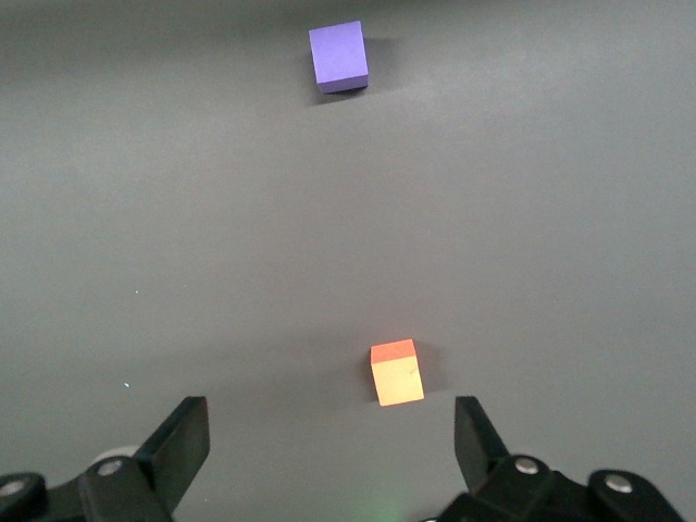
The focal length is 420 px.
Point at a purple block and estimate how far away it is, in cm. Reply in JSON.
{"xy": [339, 59], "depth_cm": 49.1}
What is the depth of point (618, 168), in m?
0.552
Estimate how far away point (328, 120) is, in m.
0.558
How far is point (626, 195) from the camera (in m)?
0.558
